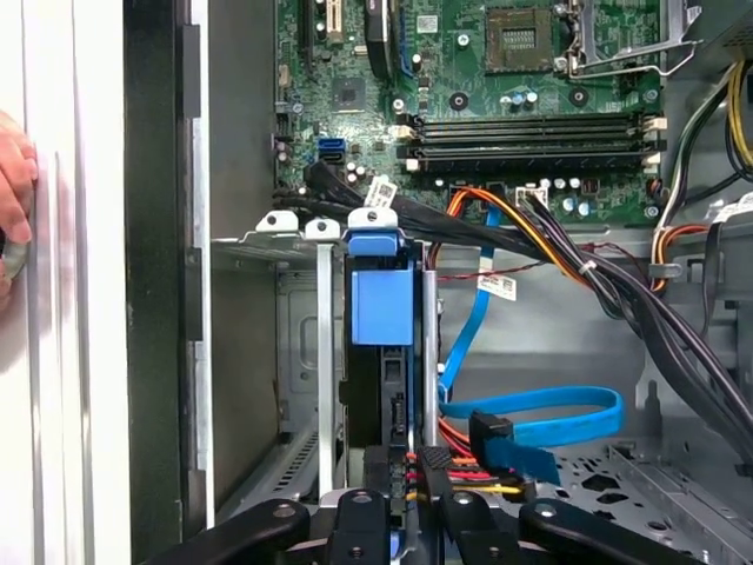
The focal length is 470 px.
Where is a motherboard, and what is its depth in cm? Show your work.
Position in the image: (442, 97)
Endpoints: (277, 113), (660, 113)
Span in pixels = 660 - 277 = 383 px
Real span ~ 23.9 cm
Depth = focal length * real span / span in pixels = 470 * 23.9 / 383 = 29.3 cm
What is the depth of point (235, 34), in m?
0.24
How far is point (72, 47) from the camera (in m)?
0.35
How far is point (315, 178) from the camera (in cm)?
26.3
